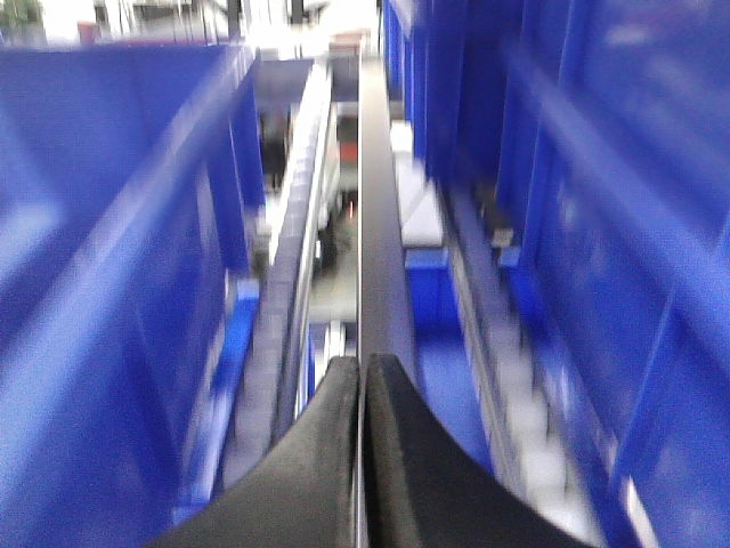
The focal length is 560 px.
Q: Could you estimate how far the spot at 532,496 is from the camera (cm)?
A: about 31.0 centimeters
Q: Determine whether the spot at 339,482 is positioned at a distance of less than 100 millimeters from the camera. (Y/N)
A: Y
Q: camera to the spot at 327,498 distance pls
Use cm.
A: about 6.7 centimeters
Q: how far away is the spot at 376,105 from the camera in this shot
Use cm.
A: about 77.5 centimeters
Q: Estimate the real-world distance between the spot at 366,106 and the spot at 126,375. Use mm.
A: about 617 millimeters
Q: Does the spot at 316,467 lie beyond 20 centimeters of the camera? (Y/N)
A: N
